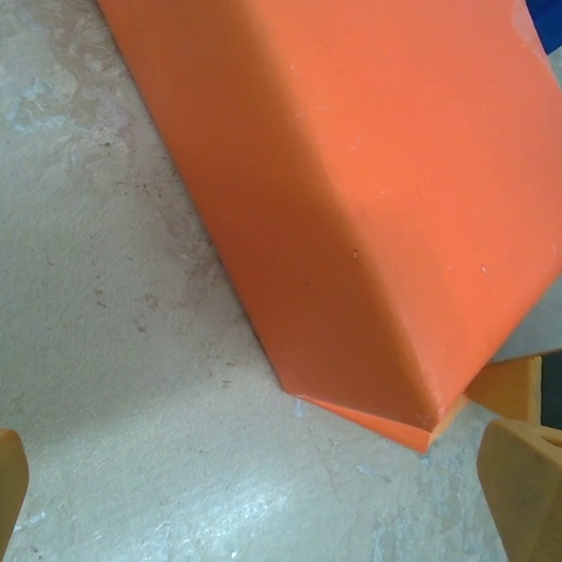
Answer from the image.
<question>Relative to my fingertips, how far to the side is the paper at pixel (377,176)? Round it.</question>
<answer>right by 3 centimetres</answer>
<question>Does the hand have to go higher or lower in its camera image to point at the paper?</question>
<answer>up</answer>
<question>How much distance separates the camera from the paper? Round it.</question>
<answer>approx. 12 centimetres</answer>
